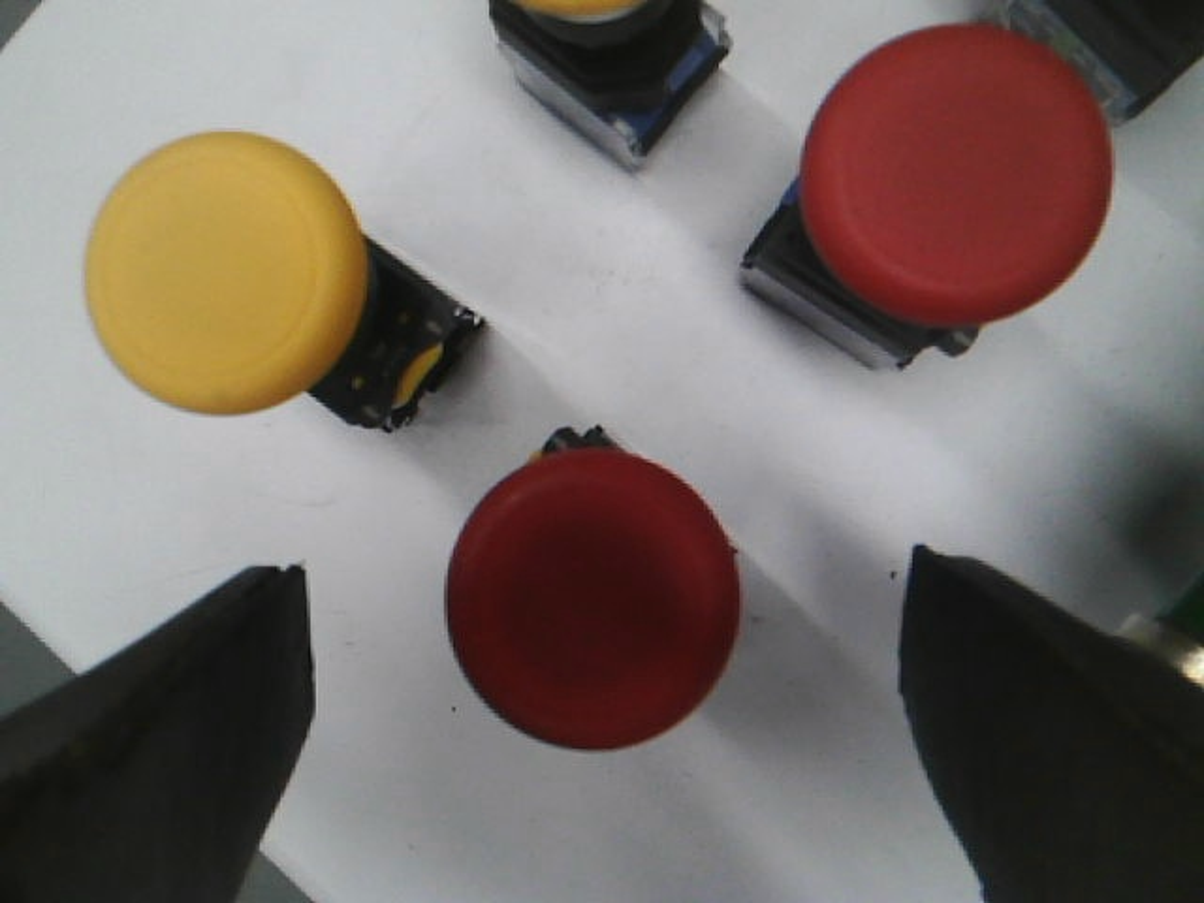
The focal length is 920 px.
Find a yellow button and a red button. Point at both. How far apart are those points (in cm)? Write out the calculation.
Yellow button: pixel (228, 254), depth ≈ 12.2 cm
Red button: pixel (595, 587), depth ≈ 11.8 cm
Gap across the image ≈ 6.5 cm
Depth gap = 12.2 - 11.8 = 0.4 cm
Distance = sqrt(gap across the image^2 + depth gap^2) = sqrt(6.5^2 + 0.4^2) = 6.5 cm
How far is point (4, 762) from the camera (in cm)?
6.4
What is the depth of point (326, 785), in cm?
19.5
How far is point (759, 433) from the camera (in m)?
0.19
